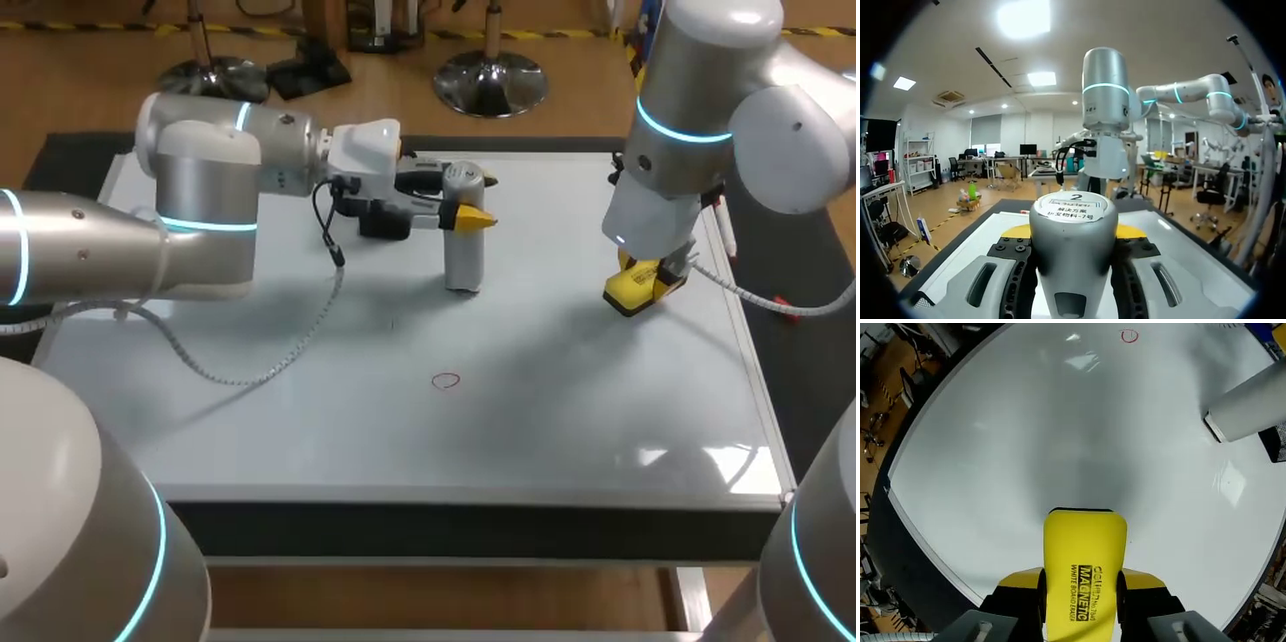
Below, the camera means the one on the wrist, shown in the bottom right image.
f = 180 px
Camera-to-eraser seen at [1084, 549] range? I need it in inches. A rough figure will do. 4 inches, roughly.
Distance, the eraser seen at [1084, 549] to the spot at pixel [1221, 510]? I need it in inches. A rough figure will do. It comes to 7 inches.
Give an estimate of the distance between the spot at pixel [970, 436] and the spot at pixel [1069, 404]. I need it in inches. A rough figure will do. Roughly 4 inches in a straight line.
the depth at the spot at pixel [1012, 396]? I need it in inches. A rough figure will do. It's 7 inches away.
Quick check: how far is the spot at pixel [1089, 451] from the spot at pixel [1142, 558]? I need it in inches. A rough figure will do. About 5 inches, straight-line.
